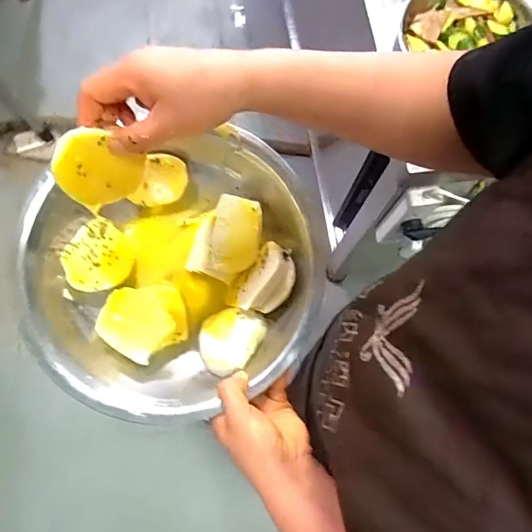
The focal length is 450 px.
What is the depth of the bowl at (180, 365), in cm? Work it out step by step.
Edges: (17, 265), (326, 265)
Actual span: about 30.0 cm
Apparent span = 326 - 17 = 309 px
Depth = focal length * actual span / apparent span = 450 * 30.0 / 309 = 43.7 cm
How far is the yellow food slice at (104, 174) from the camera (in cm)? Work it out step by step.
Edges: (56, 142), (133, 193)
Actual span: about 6.9 cm
Apparent span = sqrt((133 - 56)^2 + (193 - 142)^2) = 92 px
Depth = focal length * actual span / apparent span = 450 * 6.9 / 92 = 33.8 cm
